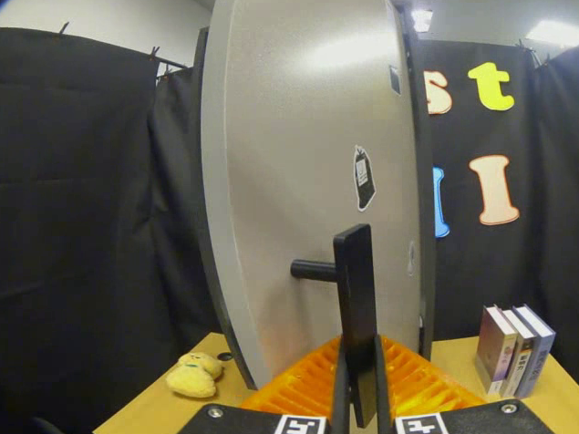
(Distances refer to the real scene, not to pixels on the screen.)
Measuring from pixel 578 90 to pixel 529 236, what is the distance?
790 mm

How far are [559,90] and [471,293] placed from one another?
1.153 m

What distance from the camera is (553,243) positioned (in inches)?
34.94

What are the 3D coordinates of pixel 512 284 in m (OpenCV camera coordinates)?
(0.972, 0.367, 1.029)

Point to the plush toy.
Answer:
(194, 374)

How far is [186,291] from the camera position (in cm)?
107.9

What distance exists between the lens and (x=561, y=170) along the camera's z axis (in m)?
0.842

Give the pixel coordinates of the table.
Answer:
(157,417)

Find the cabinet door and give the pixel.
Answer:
[312, 173]

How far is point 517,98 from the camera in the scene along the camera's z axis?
0.990 meters

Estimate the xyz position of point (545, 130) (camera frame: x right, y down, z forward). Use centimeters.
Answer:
(110.9, -45.6, 91.3)

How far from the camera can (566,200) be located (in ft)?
2.689

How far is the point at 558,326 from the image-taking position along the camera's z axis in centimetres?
79.8

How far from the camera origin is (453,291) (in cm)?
114.3

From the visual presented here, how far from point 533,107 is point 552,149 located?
273 millimetres

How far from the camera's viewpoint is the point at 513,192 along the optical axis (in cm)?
102.5

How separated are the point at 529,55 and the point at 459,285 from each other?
1423 mm

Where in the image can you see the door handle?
(355, 308)
